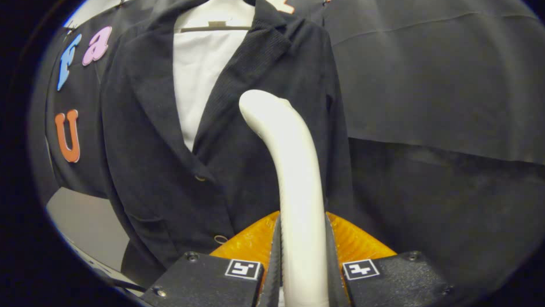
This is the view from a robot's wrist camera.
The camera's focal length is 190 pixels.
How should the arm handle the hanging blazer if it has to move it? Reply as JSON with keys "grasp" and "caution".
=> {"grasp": "free the gripper first, then take the blazer by its hanger or pinch it near the shoulders", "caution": "move slowly and don't tug on the lapels or buttons"}
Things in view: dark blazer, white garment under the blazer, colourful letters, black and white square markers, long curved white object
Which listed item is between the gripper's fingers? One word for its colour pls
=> White
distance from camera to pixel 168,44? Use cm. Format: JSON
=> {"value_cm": 19.0}
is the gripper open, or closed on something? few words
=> closed on something
